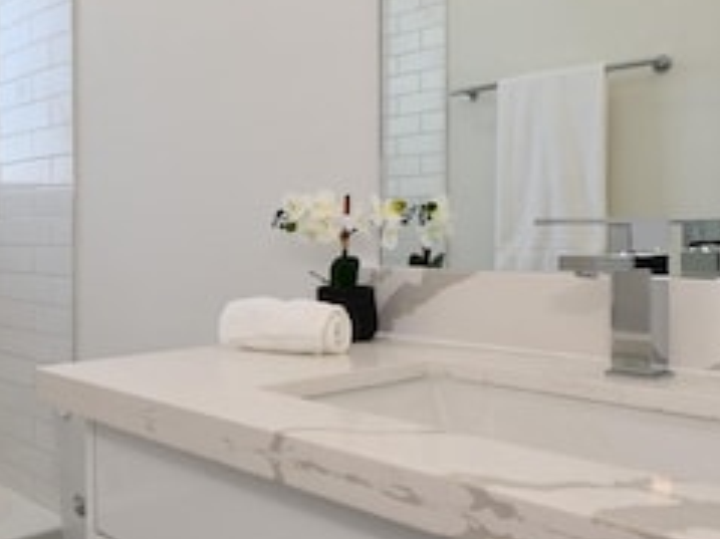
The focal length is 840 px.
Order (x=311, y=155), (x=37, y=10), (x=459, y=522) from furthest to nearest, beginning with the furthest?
(x=37, y=10) > (x=311, y=155) > (x=459, y=522)

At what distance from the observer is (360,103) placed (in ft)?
4.98

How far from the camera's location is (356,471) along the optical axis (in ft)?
2.35

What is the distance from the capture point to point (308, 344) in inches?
49.2

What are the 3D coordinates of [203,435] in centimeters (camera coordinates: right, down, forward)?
(-16, 17, 85)

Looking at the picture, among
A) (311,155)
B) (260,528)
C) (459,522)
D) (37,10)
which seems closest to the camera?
(459,522)

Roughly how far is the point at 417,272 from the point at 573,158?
301mm

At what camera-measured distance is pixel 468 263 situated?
1.42 m

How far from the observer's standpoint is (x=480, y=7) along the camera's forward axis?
4.64 ft

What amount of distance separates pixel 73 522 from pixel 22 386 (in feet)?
1.84

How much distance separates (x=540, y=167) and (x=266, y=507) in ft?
2.43

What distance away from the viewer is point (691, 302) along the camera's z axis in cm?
121

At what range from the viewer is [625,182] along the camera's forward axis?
1.29m

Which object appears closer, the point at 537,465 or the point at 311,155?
the point at 537,465

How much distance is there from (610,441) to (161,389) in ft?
1.72

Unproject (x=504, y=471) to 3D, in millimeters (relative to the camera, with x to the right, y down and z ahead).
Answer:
(99, 150, 691)

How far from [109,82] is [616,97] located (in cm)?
117

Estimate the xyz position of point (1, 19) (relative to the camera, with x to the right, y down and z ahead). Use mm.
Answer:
(-1050, -738, 2266)

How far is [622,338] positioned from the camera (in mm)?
1193

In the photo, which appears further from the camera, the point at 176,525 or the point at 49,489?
the point at 49,489

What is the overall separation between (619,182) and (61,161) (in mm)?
1382

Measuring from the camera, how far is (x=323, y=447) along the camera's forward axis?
2.44 ft

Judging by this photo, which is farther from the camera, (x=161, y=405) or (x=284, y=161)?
(x=284, y=161)
